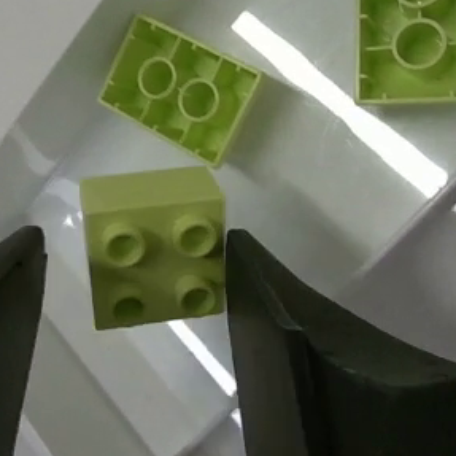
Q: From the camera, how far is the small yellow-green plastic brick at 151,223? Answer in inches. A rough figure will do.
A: Approximately 5in
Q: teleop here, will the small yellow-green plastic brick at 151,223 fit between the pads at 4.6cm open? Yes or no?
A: Yes
